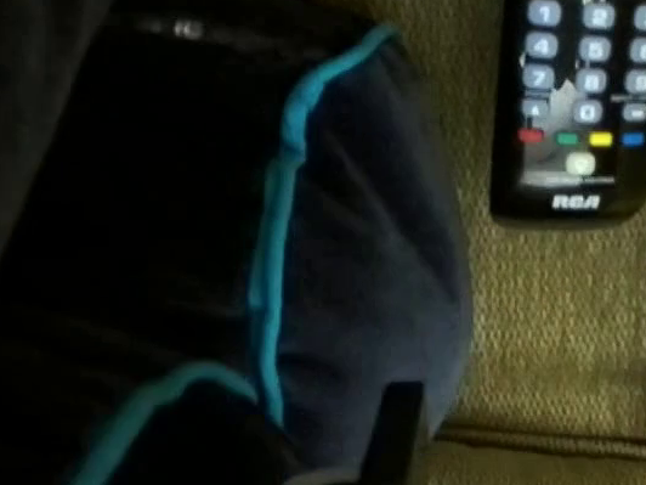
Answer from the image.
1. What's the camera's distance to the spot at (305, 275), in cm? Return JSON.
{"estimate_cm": 20.2}
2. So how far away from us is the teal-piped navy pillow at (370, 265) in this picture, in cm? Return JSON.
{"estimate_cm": 21.4}
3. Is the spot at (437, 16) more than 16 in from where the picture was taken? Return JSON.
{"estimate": false}
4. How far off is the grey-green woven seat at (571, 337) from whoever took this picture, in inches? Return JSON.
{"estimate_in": 12.1}
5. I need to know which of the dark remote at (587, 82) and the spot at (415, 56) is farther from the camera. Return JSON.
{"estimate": "spot at (415, 56)"}
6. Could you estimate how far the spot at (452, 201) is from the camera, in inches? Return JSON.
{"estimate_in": 9.4}
